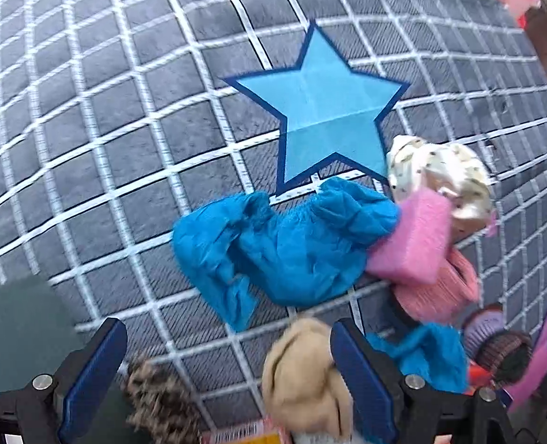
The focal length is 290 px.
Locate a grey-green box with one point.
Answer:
[9,327]

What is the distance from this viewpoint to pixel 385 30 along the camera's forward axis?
19.4 cm

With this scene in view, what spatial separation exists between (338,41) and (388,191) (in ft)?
0.39

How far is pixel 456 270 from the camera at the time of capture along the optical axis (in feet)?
0.52

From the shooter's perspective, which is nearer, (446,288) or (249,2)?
(446,288)

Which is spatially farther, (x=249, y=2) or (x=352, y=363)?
(x=249, y=2)

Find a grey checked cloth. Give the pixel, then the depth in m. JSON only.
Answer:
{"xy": [93, 149], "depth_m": 0.168}

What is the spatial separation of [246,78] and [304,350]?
0.18 metres

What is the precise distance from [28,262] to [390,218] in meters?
0.26

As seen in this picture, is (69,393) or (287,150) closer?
(69,393)

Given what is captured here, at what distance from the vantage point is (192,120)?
177 mm

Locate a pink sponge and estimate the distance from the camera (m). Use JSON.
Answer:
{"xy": [414, 238], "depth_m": 0.154}

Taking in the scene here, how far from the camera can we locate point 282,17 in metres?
0.18

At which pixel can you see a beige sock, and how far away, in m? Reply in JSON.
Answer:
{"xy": [306, 375], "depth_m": 0.140}

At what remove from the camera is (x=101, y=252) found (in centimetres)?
16.9

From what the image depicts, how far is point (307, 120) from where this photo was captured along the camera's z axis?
0.19m

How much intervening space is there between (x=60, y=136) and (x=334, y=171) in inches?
7.81

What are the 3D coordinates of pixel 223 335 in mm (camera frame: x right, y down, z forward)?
(-33, 77, 182)

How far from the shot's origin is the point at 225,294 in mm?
155

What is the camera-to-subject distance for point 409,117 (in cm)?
19.8

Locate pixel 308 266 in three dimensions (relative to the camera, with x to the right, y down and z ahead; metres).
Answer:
(0.020, 0.024, 0.161)

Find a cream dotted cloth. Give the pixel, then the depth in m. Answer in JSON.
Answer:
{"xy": [443, 177], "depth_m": 0.165}
